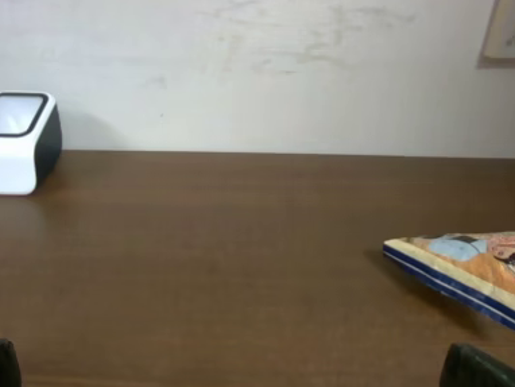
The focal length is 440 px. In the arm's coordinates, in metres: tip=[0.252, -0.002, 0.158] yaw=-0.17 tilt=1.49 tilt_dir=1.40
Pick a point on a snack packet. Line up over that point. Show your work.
Snack packet: pixel (496, 271)
Where the gripper would land: below the image
Offset right in the image ≈ 0.191 m
Offset up in the image ≈ 0.182 m
Image right, in the arm's axes = (cos(yaw), sin(yaw)) = (cos(-0.17), sin(-0.17)) = (0.986, -0.169)
Image up, in the arm's axes = (-sin(yaw), cos(yaw)) = (0.169, 0.986)
Move = offset right · image right + offset up · image up = 0.191 · (0.986, -0.169) + 0.182 · (0.169, 0.986) = (0.219, 0.147) m
New position = tip + move = (0.252, -0.002) + (0.219, 0.147) = (0.471, 0.145) m
Length of the move = √(0.219² + 0.147²) = 0.264 m
Lined up before moving (within 0.02 m)? 0.264 ≥ 0.02, so no
